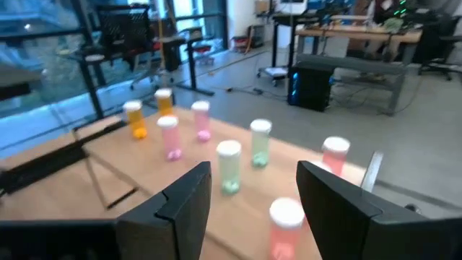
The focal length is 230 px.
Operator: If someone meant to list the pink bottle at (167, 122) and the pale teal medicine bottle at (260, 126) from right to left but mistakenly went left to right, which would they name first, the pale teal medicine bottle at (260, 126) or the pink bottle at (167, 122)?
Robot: the pink bottle
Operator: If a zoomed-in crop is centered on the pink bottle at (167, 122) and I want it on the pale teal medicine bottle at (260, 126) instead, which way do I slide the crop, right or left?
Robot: right
